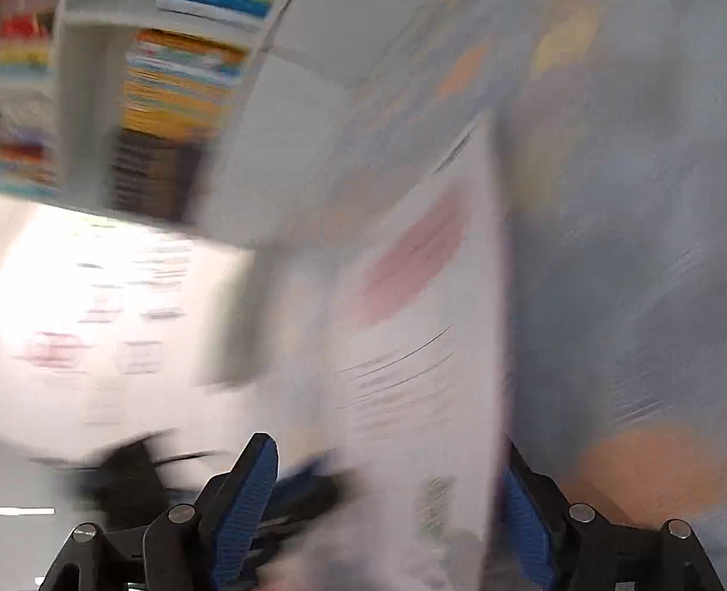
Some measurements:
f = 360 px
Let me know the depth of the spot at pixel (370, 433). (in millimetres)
199 millimetres.

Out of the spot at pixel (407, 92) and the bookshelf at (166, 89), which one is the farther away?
The bookshelf at (166, 89).

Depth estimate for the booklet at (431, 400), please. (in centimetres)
15.9 centimetres.

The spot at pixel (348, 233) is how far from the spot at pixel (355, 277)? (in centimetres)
6.5 centimetres.

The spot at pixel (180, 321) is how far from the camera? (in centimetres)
176.1 centimetres.

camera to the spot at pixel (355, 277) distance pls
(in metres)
0.292 metres.

